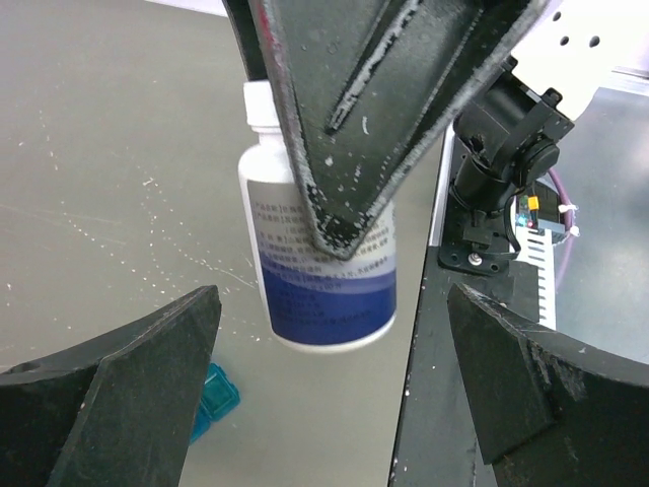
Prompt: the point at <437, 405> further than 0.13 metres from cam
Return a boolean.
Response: True

